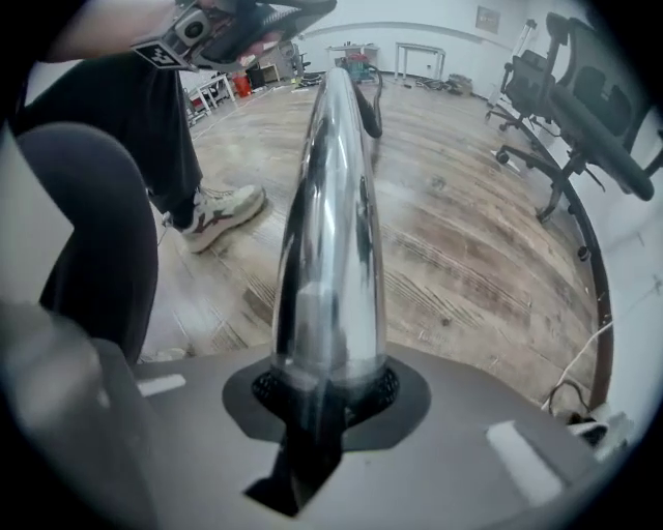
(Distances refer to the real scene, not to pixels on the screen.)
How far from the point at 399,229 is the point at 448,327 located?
232mm

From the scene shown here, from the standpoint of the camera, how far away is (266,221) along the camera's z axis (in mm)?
397

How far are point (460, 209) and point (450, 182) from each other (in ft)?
0.405

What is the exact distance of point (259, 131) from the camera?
760 millimetres

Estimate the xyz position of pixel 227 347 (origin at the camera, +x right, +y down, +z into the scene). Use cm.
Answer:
(-21.1, 17.2, 26.0)

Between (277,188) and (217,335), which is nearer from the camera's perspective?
(217,335)

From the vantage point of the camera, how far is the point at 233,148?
0.697 metres

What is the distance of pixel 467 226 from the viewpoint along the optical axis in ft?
1.091

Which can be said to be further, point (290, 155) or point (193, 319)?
point (290, 155)

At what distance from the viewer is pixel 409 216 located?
359 mm

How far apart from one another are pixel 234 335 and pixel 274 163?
0.602 m

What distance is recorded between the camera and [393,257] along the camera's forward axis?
31.7 cm

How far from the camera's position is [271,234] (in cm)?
37.4

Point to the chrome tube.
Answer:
(333, 208)

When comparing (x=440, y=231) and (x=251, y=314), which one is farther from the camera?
(x=440, y=231)

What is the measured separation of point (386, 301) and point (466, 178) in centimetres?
54.3

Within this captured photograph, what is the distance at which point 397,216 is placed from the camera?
1.190 feet

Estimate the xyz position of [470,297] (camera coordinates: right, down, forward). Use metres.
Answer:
(0.288, 0.074, 0.259)
